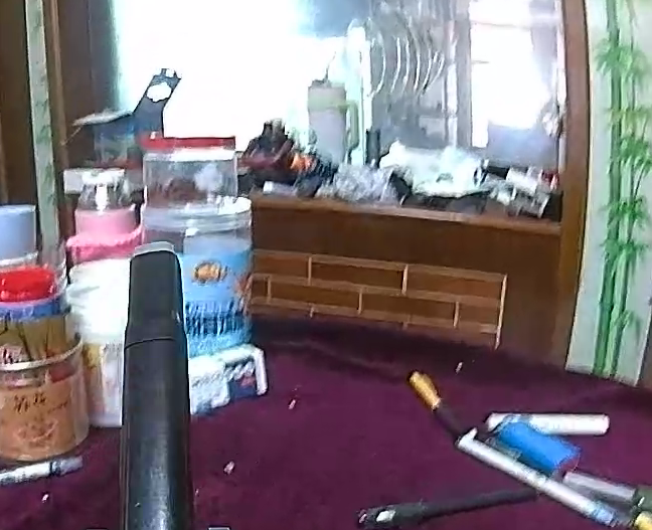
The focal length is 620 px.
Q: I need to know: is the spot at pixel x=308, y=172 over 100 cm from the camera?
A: yep
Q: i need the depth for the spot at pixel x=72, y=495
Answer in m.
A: Estimated at 0.360 m.
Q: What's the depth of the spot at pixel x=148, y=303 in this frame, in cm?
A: 14.9 cm from the camera.
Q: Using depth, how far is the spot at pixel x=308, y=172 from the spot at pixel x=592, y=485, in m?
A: Best guess: 0.996 m.
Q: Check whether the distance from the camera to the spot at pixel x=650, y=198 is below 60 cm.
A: nope
